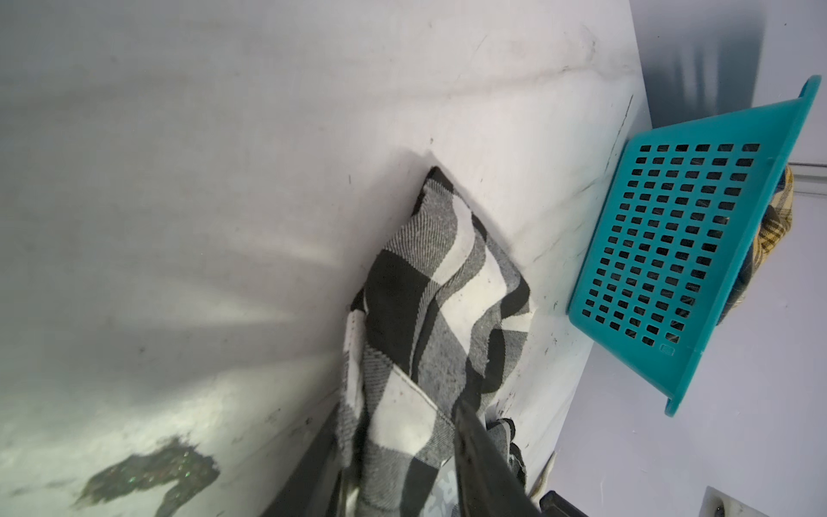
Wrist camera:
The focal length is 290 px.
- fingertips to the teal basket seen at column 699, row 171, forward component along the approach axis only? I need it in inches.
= 7
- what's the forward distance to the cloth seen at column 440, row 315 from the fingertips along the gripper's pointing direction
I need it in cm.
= 3
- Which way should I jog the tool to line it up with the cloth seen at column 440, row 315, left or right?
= right
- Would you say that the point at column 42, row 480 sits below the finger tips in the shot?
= Yes.
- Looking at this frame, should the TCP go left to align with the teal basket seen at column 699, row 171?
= No.
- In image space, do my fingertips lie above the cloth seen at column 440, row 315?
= No.
